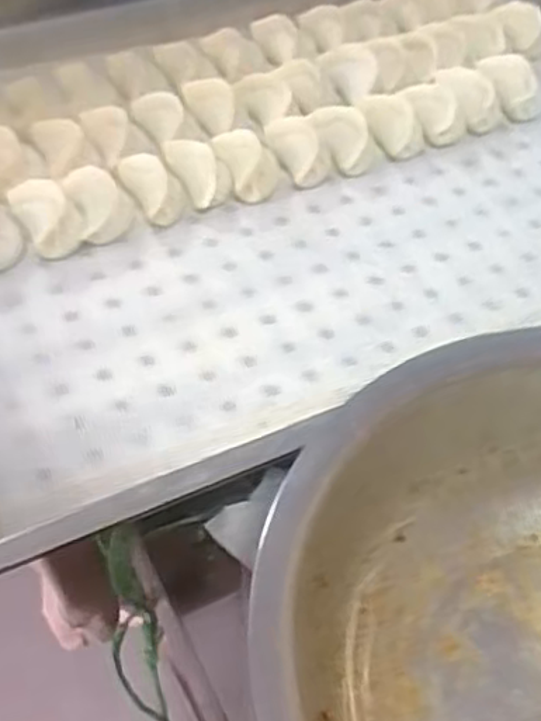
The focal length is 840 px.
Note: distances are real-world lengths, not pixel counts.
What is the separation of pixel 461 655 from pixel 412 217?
0.924 ft

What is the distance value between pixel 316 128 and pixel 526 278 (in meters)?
0.17

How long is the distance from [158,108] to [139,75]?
5.9 centimetres

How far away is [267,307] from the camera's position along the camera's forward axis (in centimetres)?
47.6

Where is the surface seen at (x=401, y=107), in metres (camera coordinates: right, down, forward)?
(0.087, -0.166, 0.577)

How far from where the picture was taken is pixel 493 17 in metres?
0.66

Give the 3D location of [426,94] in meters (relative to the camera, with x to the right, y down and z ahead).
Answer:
(0.105, -0.177, 0.586)

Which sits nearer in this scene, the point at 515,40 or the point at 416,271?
the point at 416,271

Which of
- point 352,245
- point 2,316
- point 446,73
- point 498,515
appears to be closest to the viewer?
point 498,515

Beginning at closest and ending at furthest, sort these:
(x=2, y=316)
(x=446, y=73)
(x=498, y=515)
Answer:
(x=498, y=515)
(x=2, y=316)
(x=446, y=73)

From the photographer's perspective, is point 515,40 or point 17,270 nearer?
point 17,270

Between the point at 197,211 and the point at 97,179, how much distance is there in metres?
0.06

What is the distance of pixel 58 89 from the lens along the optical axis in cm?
58.4

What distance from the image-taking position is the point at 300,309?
0.48 metres

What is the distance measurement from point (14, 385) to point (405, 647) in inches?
9.09

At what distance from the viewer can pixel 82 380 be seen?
434 mm

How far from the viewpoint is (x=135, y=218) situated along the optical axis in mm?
522

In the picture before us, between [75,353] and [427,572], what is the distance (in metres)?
0.21

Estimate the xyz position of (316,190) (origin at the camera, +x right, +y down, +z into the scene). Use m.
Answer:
(0.030, -0.106, 0.548)

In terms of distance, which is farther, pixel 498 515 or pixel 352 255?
pixel 352 255

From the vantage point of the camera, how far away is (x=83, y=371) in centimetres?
43.9

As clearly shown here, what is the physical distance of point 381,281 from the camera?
1.623 feet

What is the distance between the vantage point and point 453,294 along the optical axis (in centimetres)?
49.1
